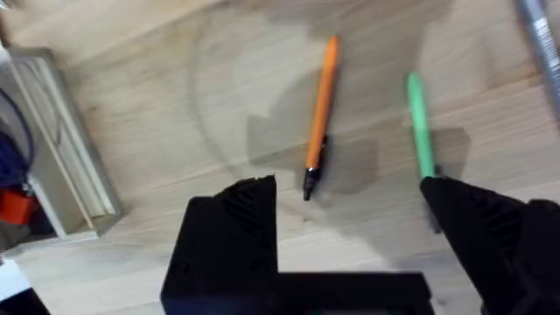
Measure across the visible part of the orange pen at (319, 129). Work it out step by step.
Physical size ≈ 14.3 cm
Edge pixels: (308, 200), (334, 35)
Size in pixels = √((334 - 308)² + (200 - 35)²) = 167 px
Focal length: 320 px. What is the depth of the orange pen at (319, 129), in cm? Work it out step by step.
Depth = focal length × physical size / size in pixels = 320 × 14.3 / 167 = 27.4 cm
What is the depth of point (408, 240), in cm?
30.1
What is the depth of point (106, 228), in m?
0.321
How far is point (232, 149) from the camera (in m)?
0.300
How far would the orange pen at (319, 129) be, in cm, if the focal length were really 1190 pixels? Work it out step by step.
Depth = focal length × physical size / size in pixels = 1190 × 14.3 / 167 = 101.9 cm
